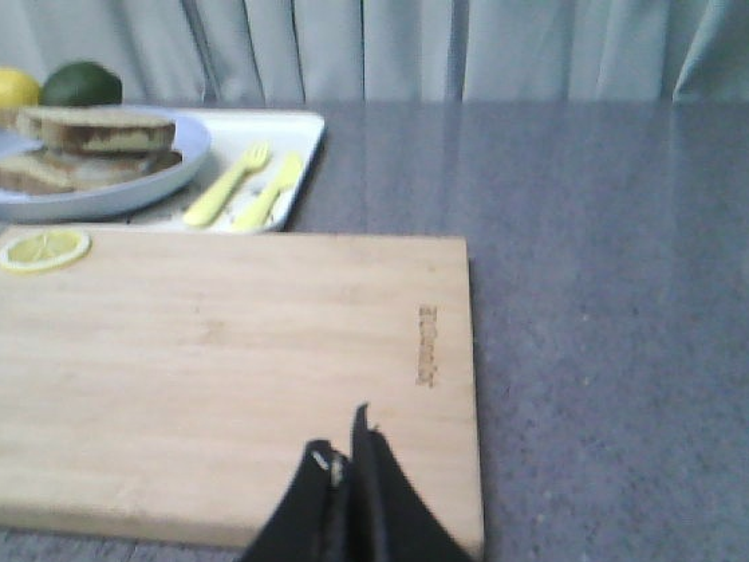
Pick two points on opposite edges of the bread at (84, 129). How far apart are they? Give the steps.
Actual size ≈ 13.6 cm
Edges: (8, 128), (174, 132)
Size in the image = √((174 - 8)² + (132 - 128)²) = 166 px
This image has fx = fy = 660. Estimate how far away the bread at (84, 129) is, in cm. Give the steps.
Depth = focal length · actual size / size in the image = 660 · 13.6 / 166 = 54.1 cm
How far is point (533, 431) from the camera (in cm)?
31.7
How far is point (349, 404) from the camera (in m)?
0.313
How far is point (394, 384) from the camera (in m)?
0.325
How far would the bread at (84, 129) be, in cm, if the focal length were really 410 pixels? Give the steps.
Depth = focal length · actual size / size in the image = 410 · 13.6 / 166 = 33.6 cm
